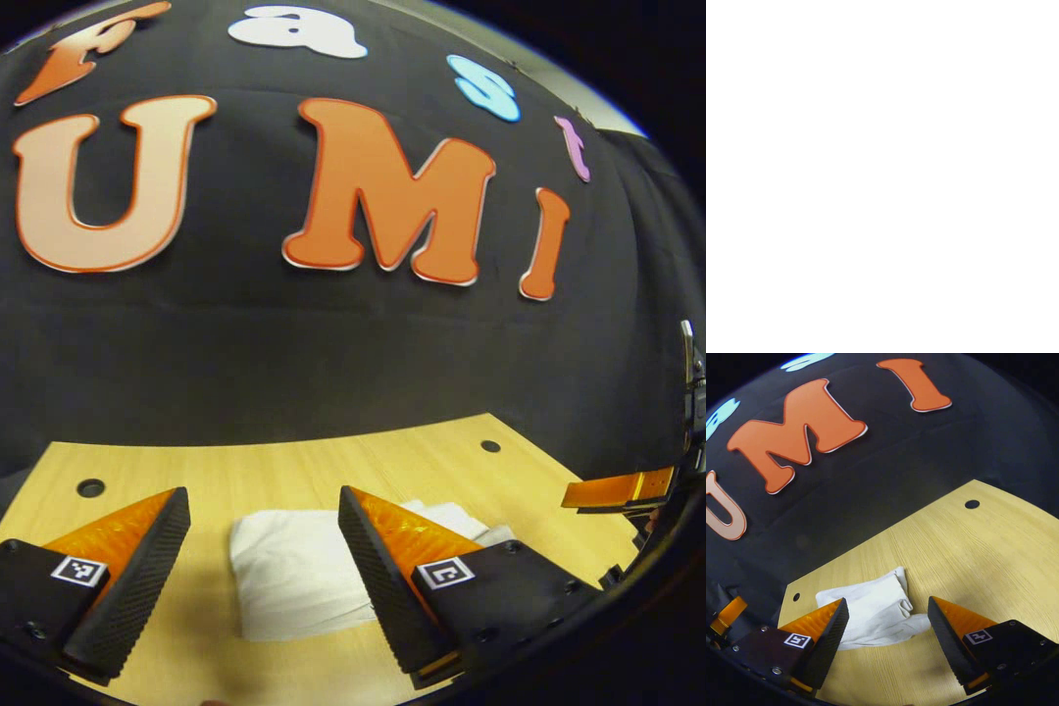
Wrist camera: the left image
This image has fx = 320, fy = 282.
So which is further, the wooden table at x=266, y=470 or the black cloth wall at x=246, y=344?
The wooden table is further.
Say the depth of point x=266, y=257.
Looks like 0.251 m.
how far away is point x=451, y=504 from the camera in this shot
About 0.332 m.
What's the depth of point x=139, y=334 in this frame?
0.243 m.
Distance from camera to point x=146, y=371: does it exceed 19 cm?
yes
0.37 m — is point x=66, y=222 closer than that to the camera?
yes
